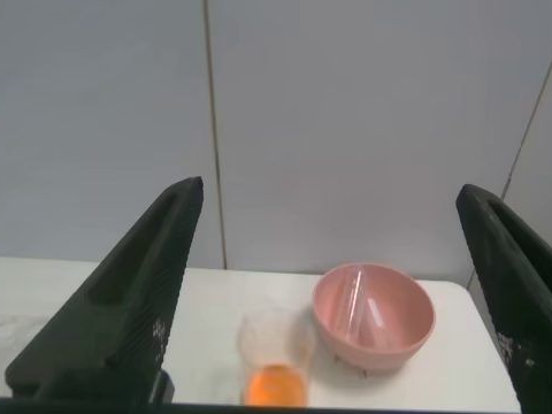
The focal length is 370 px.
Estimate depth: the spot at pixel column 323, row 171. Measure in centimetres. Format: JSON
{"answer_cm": 50.5}
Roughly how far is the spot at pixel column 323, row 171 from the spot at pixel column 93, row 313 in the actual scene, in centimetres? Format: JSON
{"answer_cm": 44.5}
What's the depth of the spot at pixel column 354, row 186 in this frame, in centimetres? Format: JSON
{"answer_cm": 51.3}
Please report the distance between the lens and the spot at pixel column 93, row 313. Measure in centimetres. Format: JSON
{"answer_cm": 7.8}
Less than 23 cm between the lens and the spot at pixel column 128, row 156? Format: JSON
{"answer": false}
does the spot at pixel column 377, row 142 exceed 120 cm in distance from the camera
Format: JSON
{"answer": false}
